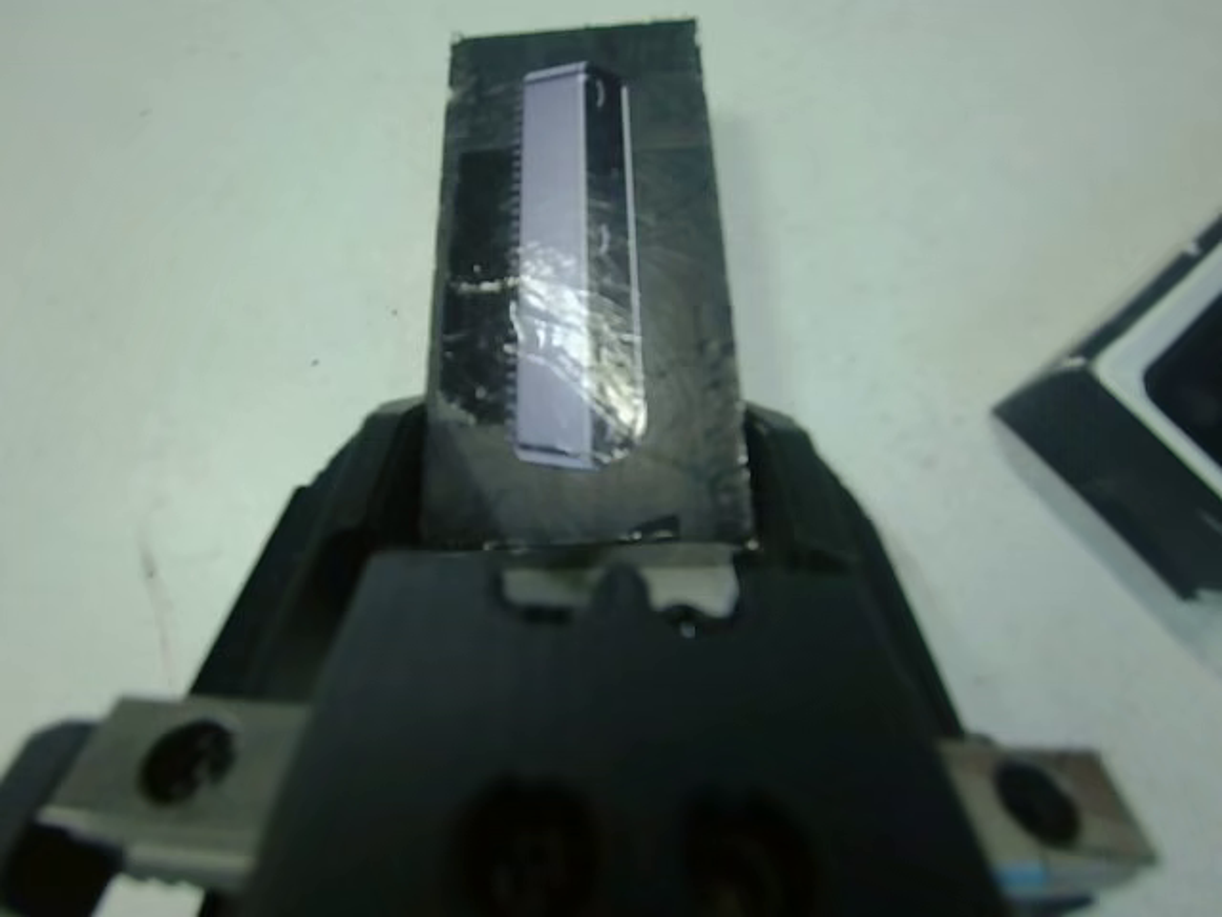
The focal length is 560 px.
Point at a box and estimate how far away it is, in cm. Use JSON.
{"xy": [587, 405], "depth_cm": 9.9}
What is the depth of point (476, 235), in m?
0.11
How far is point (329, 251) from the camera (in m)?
0.17
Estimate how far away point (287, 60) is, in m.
0.20
